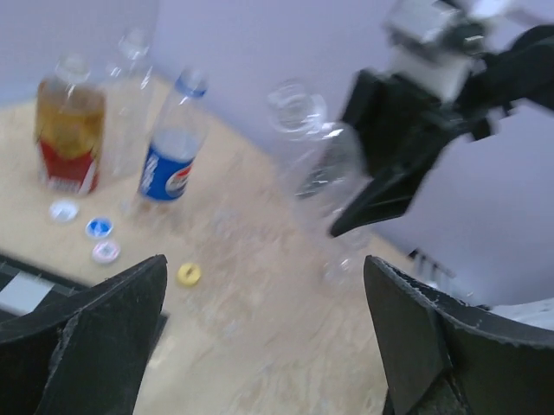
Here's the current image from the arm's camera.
1. What move, in inches along the camera axes (x right, y down, z forward), would bring the gripper's fingertips exactly to the bottle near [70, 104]?
(-8.9, -5.6, 8.6)
